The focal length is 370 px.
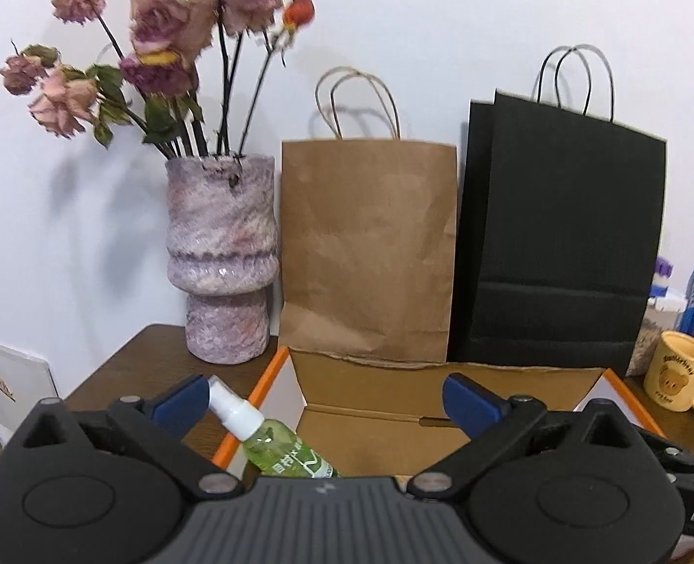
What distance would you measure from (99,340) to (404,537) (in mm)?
696

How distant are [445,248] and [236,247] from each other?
23.0 centimetres

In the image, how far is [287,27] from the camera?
20.6 centimetres

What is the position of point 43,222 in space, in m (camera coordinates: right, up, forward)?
(-0.553, 0.113, 0.495)

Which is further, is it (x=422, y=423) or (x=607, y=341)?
(x=607, y=341)

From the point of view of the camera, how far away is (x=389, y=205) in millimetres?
399

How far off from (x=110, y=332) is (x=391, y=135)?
56.3 cm

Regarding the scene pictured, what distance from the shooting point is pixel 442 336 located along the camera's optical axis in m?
0.424

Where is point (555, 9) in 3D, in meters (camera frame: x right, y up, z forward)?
(0.304, 0.387, 0.351)

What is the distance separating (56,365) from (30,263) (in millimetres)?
231

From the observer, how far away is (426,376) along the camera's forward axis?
32.5cm

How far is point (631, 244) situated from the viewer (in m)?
0.338

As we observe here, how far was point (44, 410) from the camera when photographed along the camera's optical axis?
6.8 cm

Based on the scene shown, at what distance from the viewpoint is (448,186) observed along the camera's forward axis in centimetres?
39.7

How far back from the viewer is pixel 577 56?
14.67 inches

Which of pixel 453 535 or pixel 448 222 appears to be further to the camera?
pixel 448 222

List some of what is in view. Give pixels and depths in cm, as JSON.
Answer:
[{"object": "open cardboard box", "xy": [258, 393], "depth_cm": 25.6}, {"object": "green spray bottle", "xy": [279, 444], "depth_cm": 20.3}, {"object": "brown paper bag", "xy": [367, 252], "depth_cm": 41.1}]
